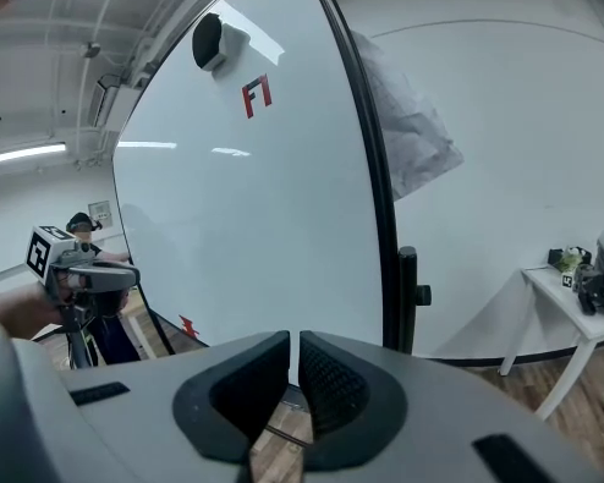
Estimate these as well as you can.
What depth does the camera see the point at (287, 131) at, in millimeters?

It's 226 millimeters away.

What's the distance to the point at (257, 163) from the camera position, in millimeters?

260 millimeters from the camera.

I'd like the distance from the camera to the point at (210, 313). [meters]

The point at (210, 313) sits about 0.45 meters away.

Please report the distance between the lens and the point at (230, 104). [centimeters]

25 centimeters.

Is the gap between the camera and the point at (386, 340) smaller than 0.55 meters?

yes

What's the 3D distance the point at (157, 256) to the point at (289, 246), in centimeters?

Close to 58 centimeters.

